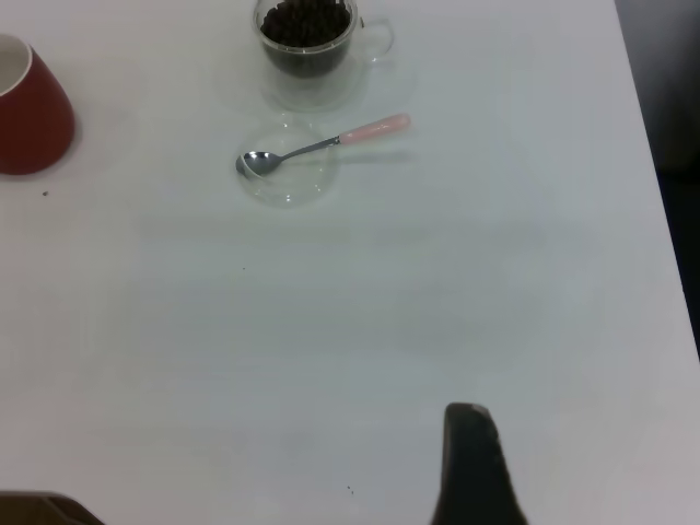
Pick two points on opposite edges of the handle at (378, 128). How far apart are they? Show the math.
True span ≈ 6.5 cm
Endpoints: (339, 139), (410, 119)
Span in the image = √((410 − 339)² + (139 − 119)²) = 74 px
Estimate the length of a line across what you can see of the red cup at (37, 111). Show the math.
True span ≈ 9.6 cm
Endpoints: (37, 55), (37, 171)
Span in the image = 171 − 55 = 116 px
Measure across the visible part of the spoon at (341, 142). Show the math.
True span ≈ 15.1 cm
Endpoints: (236, 169), (408, 125)
Span in the image = √((408 − 236)² + (169 − 125)²) = 178 px
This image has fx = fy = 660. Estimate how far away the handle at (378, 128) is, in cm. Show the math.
Depth = focal length × true span / span in the image = 660 × 6.5 / 74 = 58.0 cm
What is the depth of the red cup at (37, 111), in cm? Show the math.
Depth = focal length × true span / span in the image = 660 × 9.6 / 116 = 54.6 cm
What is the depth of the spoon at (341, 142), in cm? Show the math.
Depth = focal length × true span / span in the image = 660 × 15.1 / 178 = 56.0 cm
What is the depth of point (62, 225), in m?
0.53
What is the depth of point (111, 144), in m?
0.57
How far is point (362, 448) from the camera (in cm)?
45.0
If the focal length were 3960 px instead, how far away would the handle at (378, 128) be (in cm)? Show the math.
Depth = focal length × true span / span in the image = 3960 × 6.5 / 74 = 347.8 cm
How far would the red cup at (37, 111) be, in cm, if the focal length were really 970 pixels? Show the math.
Depth = focal length × true span / span in the image = 970 × 9.6 / 116 = 80.3 cm
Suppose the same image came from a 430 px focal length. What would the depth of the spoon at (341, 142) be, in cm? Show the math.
Depth = focal length × true span / span in the image = 430 × 15.1 / 178 = 36.5 cm
